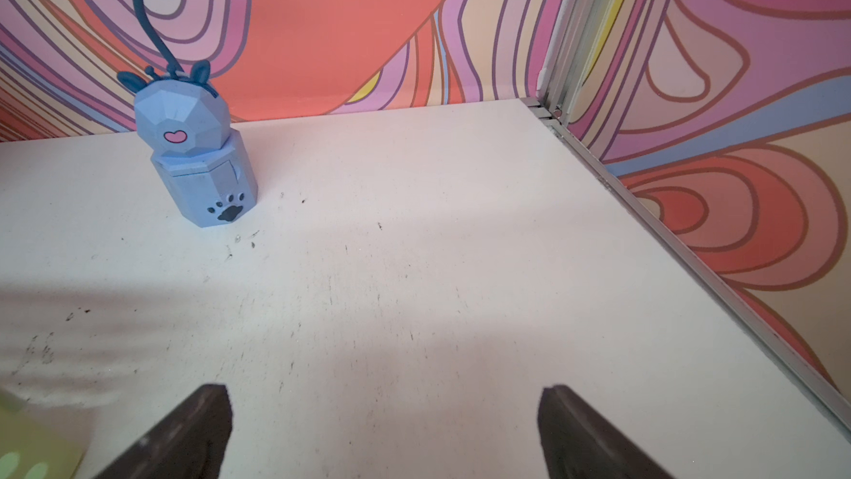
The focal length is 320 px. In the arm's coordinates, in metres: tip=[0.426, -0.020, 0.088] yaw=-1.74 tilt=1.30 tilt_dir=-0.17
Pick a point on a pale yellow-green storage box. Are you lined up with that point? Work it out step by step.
Pale yellow-green storage box: pixel (8, 462)
Where the gripper would land if it went straight down: (391, 477)
Offset right in the image ≈ -0.142 m
Offset up in the image ≈ -0.005 m (as if seen from straight overhead; perspective puts the point's pixel above the landing spot)
Image right, in the arm's axes = (cos(yaw), sin(yaw)) = (cos(-1.74), sin(-1.74)) = (-0.168, -0.986)
Image up, in the arm's axes = (-sin(yaw), cos(yaw)) = (0.986, -0.168)
Move = offset right × image right + offset up × image up = -0.142 × (-0.168, -0.986) + (-0.005) × (0.986, -0.168) = (0.019, 0.141) m
Target = tip + move = (0.426, -0.020) + (0.019, 0.141) = (0.445, 0.121) m
Length of the move = √(0.019² + 0.141²) = 0.142 m
Lined up (within 0.02 m)? 0.142 ≥ 0.02, so no
